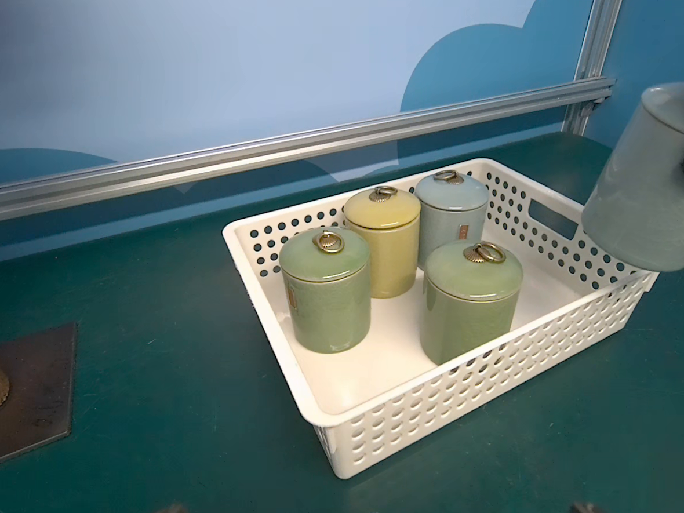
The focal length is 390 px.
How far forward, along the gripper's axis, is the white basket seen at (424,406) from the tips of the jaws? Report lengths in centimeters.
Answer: About 13.7 centimeters, forward only.
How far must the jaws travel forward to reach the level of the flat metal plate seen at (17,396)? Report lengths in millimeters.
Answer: Estimated 187 millimeters.
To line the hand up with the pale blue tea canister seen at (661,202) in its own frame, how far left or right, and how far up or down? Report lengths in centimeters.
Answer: Move 16.5 centimeters right and 2.7 centimeters up.
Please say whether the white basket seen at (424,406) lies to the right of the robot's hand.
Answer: yep
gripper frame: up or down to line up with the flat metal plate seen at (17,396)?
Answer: It's down in the gripper's frame.
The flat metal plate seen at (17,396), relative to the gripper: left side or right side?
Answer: Left.
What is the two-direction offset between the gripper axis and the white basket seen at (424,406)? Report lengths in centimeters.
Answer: It's 2.8 centimeters right and 9.6 centimeters down in the gripper's frame.
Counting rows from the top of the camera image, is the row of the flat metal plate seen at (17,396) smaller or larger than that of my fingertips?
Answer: The row number is smaller for the flat metal plate seen at (17,396).
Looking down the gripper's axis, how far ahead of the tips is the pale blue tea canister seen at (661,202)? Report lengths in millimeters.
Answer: About 163 millimeters, forward only.
